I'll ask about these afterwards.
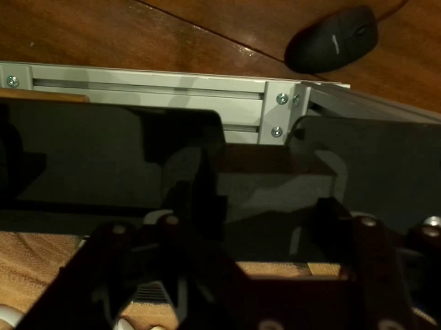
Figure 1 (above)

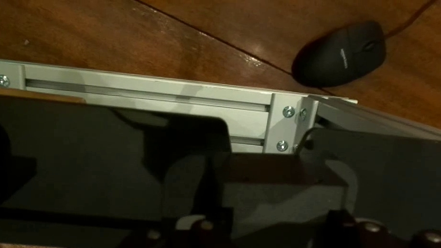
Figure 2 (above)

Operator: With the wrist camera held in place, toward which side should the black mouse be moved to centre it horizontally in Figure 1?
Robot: Left.
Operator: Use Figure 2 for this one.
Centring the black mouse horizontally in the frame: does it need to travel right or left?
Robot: Left.
